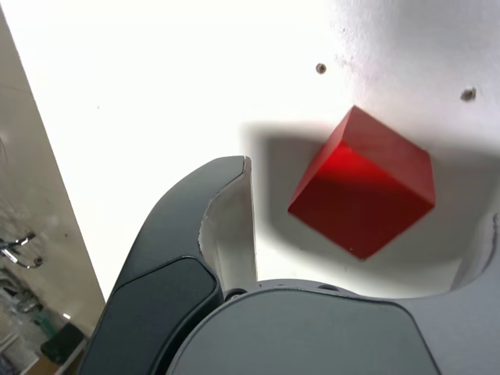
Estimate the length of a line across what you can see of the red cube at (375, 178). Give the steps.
Physical size ≈ 5.5 cm
Opposite edges: (335, 241), (402, 137)
Apparent size = √((402 − 335)² + (241 − 137)²) = 124 px
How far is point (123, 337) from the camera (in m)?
0.060
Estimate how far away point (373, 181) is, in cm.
11.0
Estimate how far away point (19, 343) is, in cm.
323.1
